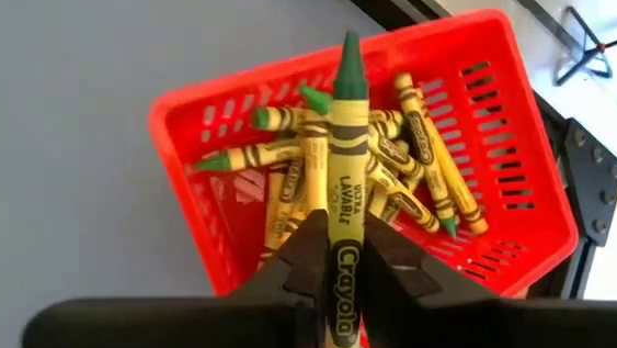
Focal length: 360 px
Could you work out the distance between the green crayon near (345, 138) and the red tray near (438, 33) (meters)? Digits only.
0.102
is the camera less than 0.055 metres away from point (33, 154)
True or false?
False.
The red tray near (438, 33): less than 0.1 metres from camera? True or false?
False.
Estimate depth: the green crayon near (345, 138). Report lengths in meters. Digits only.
0.075
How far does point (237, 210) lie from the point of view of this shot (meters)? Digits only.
0.158
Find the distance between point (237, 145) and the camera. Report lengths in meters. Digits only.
0.153
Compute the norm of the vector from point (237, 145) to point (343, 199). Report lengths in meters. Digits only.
0.086
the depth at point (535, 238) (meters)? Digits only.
0.167
